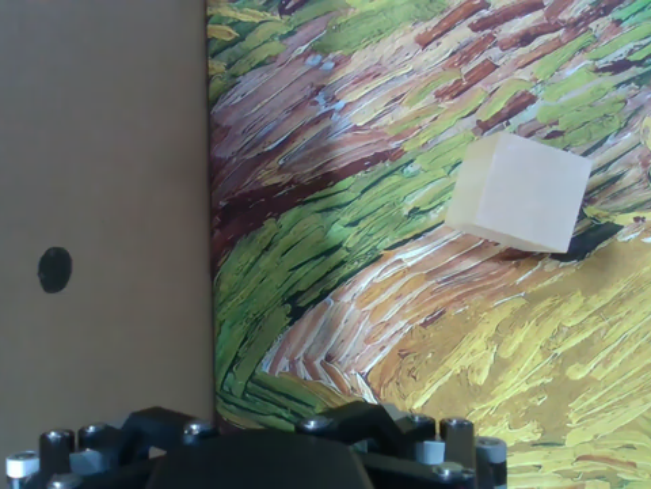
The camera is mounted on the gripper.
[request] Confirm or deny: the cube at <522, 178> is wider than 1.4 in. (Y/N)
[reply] Y
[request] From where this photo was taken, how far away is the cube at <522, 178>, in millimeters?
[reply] 368 mm
